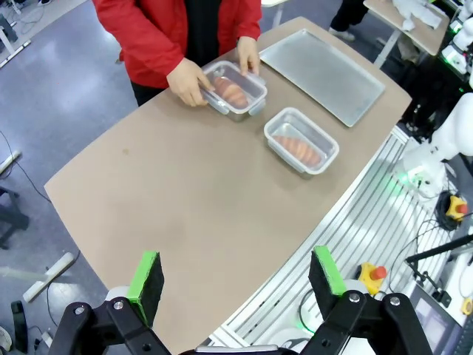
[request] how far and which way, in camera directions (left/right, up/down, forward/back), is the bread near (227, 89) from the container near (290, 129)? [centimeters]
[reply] left 18.2, up 11.7, back 0.8
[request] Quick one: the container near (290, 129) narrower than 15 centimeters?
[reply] Nope
